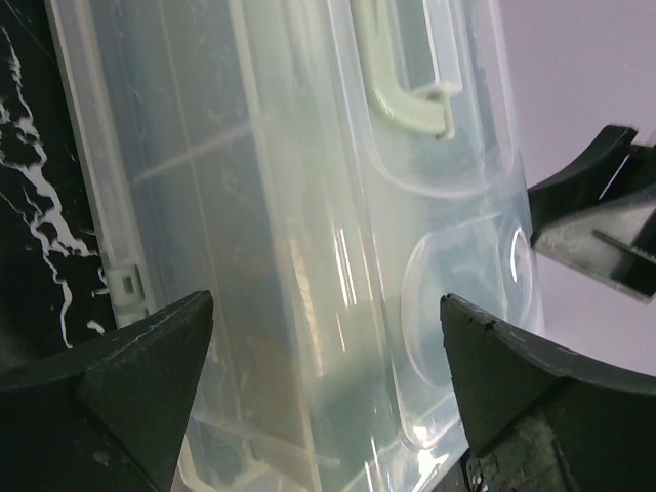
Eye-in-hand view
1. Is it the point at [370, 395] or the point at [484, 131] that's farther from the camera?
Between the point at [370, 395] and the point at [484, 131], the one lying at greater depth is the point at [484, 131].
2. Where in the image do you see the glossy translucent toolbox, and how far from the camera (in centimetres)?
[257, 154], 12.9 centimetres
